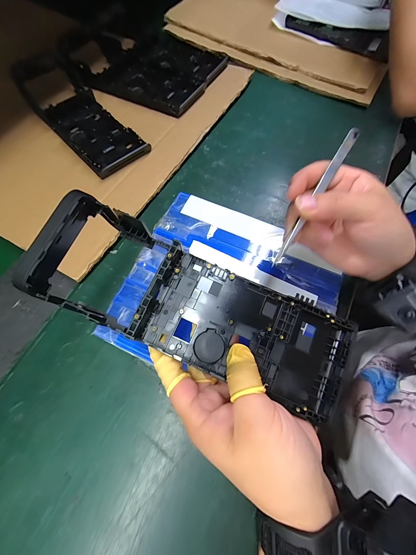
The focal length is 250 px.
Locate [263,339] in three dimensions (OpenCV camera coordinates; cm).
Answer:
(4.0, 4.4, 18.1)

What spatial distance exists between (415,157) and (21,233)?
0.728 metres

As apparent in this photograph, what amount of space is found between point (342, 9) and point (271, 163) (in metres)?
0.355

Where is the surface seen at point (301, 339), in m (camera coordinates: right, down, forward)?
(0.068, 0.045, 0.183)

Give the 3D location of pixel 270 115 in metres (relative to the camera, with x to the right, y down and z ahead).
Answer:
(0.096, -0.249, 0.389)

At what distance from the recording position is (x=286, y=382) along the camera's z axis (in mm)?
174

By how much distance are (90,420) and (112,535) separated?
0.080 m

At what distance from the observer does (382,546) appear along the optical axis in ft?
0.376

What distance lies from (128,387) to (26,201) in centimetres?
25.6

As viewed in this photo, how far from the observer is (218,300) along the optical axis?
0.619ft

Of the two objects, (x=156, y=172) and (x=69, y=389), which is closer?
(x=69, y=389)

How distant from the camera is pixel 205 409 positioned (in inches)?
6.02

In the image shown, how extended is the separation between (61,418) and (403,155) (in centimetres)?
75.6

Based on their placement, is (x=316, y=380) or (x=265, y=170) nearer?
(x=316, y=380)

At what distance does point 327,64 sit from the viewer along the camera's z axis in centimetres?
44.9

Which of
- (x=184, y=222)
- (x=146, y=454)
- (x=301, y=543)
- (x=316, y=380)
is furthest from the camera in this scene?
(x=184, y=222)

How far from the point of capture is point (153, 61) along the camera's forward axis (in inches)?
16.35

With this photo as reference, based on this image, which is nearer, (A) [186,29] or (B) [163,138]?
(B) [163,138]

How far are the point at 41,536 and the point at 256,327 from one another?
22.0cm

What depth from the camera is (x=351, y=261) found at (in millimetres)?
217

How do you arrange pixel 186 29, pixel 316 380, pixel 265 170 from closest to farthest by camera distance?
pixel 316 380, pixel 265 170, pixel 186 29

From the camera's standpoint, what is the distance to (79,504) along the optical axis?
0.629ft

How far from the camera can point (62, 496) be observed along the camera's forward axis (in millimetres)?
194
